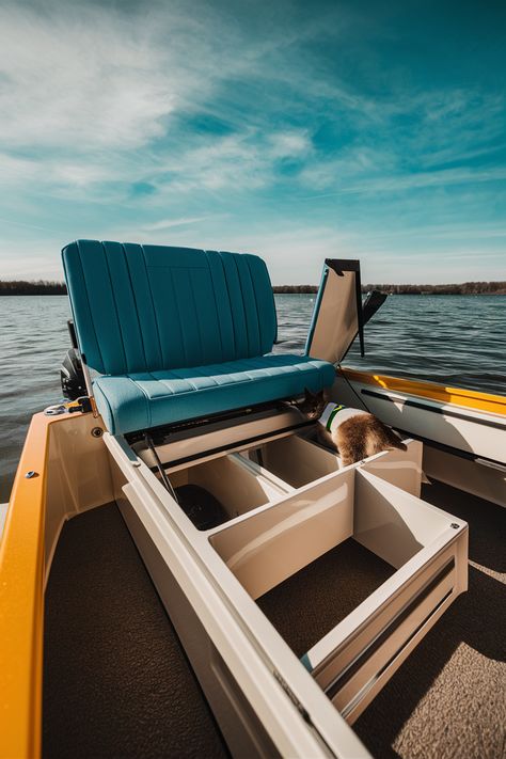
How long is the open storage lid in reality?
0.49 m
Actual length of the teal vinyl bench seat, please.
1.13 m
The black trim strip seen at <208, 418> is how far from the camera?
1.58 m
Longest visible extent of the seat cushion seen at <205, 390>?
0.86 m
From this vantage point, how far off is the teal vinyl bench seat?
1.79 m
